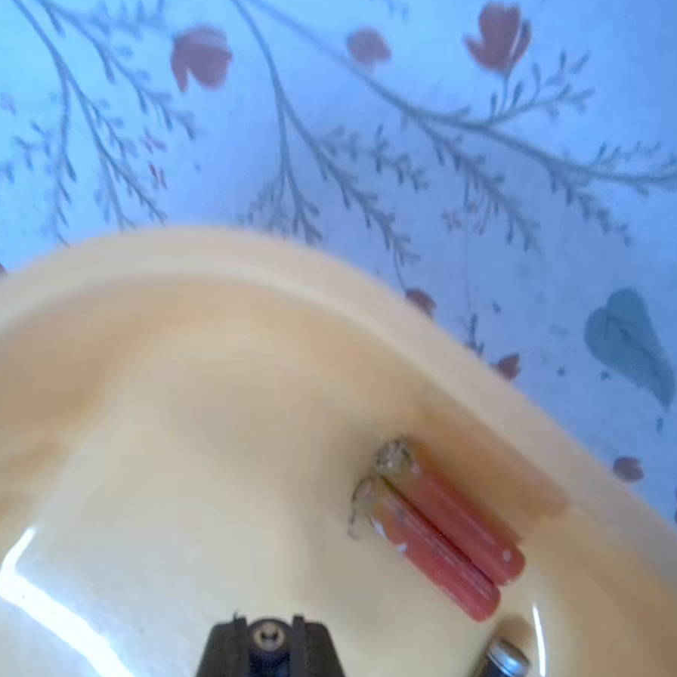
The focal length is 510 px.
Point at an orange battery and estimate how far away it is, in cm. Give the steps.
Pixel: (403, 462)
Edge pixels: (384, 445), (520, 573)
Size in the image = sqrt((520 - 384)**2 + (573 - 445)**2) = 187 px
Physical size ~ 4.5 cm
Distance from the camera = focal length * physical size / size in the image = 510 * 4.5 / 187 = 12.3 cm
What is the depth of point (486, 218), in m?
0.132
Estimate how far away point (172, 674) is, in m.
0.139
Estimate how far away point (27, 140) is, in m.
0.131
